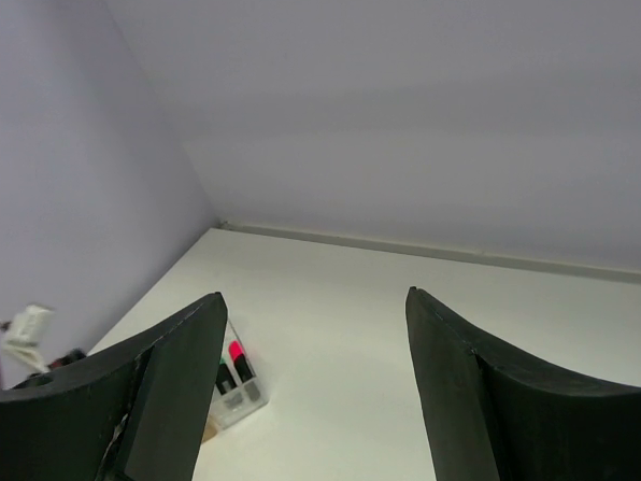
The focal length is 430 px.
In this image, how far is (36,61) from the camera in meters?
0.667

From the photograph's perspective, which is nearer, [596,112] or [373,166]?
[596,112]

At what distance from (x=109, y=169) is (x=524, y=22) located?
705 mm

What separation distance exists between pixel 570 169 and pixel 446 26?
25.0 centimetres

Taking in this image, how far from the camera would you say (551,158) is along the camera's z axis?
0.564 meters

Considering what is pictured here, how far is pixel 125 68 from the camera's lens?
0.790 m

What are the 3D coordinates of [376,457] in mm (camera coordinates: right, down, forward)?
(67, 259, 499)

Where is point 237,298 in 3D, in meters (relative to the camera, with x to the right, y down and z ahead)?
(-0.153, 0.107, 0.788)

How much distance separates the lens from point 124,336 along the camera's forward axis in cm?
78.5

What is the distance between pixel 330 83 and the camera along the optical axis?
650 mm

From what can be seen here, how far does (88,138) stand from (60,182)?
3.63 inches

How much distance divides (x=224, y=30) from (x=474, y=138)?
425 mm

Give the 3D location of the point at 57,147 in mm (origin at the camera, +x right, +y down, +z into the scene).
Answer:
(-436, -153, 709)

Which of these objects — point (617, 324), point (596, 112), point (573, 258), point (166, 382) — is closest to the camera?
point (166, 382)

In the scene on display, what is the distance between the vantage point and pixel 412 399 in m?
0.545

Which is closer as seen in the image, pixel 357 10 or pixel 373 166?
pixel 357 10

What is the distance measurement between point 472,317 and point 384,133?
31.0cm

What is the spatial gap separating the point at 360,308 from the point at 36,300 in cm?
54.1

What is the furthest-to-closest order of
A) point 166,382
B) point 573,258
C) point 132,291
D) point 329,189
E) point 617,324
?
point 132,291 → point 329,189 → point 573,258 → point 617,324 → point 166,382

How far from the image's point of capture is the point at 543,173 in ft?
1.909

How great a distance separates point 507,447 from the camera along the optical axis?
0.065m

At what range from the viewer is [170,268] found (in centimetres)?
93.5
